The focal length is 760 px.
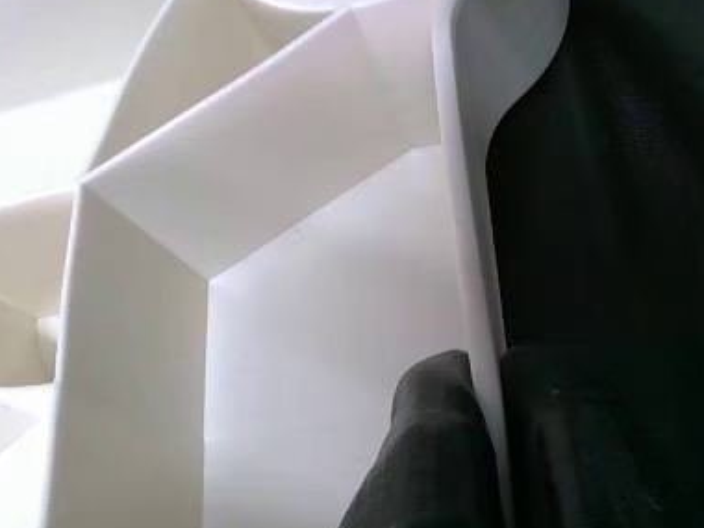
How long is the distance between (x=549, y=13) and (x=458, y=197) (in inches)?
2.66

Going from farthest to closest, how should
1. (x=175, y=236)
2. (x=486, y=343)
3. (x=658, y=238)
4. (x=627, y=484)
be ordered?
1. (x=175, y=236)
2. (x=658, y=238)
3. (x=486, y=343)
4. (x=627, y=484)

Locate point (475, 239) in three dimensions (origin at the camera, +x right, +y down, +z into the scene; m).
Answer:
(0.016, -0.003, 0.094)

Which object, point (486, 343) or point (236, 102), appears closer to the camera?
point (486, 343)

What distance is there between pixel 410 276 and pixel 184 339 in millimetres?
44

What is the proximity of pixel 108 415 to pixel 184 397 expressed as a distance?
0.018 m

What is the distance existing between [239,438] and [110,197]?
47 millimetres

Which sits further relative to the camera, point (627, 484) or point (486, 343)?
point (486, 343)

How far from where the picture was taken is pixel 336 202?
5.84 inches

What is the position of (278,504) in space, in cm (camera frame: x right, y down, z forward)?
(-1.1, 3.7, 11.5)

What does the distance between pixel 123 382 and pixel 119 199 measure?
0.032 meters

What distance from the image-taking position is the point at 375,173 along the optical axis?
0.484ft

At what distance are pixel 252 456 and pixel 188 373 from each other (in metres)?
0.025

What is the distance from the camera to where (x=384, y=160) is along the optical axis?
0.146 m

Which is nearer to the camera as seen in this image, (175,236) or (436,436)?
(436,436)

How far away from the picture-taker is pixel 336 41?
0.124 metres

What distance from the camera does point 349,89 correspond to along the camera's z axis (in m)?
0.131

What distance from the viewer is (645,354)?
10.9 centimetres

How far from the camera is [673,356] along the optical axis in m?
0.108

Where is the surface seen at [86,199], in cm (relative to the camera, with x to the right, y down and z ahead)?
(-4.5, -1.1, 13.4)

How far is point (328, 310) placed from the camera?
0.139 m

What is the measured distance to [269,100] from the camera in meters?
0.128

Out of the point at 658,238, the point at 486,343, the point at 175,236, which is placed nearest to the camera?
the point at 486,343
